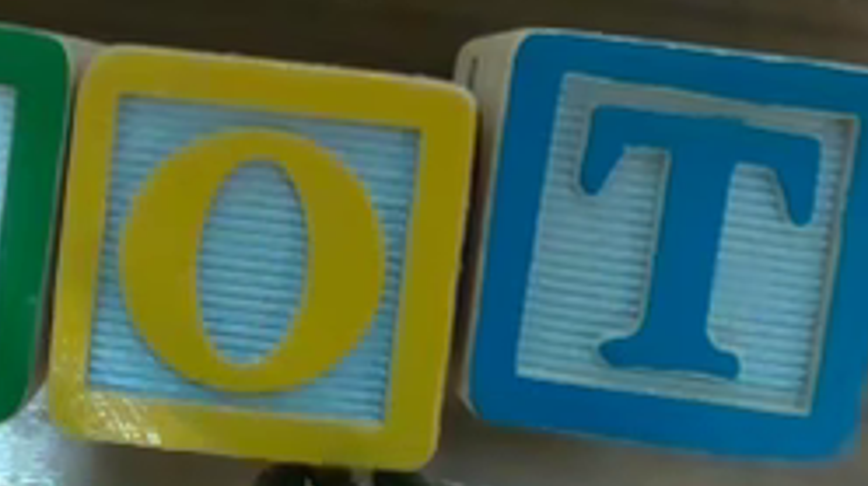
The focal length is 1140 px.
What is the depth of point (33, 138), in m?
0.084
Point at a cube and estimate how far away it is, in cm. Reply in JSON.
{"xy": [271, 176], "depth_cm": 8.4}
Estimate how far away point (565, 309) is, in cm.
8.5
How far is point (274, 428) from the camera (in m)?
0.085
